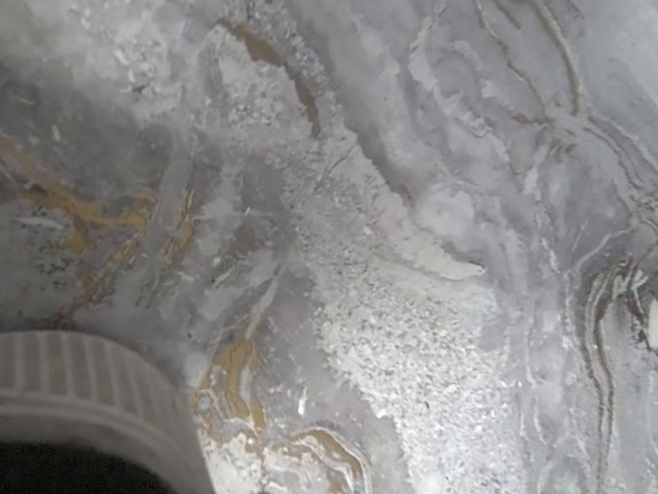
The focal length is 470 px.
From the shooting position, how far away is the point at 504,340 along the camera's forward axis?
20.0cm

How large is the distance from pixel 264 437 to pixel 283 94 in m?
0.094

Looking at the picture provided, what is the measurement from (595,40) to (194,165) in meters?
0.160

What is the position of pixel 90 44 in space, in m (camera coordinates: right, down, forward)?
(-0.055, -0.044, 0.100)

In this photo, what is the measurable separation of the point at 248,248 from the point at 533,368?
0.135 m

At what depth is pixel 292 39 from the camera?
0.432ft

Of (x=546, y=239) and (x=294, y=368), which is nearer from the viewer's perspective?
(x=294, y=368)

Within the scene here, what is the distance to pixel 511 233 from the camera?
194 millimetres

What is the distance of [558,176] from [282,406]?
0.131 meters

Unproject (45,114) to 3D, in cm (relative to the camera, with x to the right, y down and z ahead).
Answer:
(-6.4, -2.9, 9.5)

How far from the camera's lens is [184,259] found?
0.394ft

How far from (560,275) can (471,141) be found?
0.226 feet

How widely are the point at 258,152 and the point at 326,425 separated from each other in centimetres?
8.4

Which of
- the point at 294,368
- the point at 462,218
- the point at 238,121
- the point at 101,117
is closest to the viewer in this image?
the point at 101,117

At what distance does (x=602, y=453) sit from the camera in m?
0.249

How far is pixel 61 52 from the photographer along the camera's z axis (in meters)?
0.096

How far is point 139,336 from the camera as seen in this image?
0.378ft

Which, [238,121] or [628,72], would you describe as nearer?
[238,121]

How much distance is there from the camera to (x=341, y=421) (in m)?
0.159

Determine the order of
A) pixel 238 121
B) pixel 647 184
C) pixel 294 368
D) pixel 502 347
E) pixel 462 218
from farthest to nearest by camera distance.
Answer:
pixel 647 184, pixel 502 347, pixel 462 218, pixel 294 368, pixel 238 121

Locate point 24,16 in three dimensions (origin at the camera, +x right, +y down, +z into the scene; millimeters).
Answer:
(-66, -48, 91)

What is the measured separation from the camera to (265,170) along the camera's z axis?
0.432 feet

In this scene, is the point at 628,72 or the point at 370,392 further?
the point at 628,72
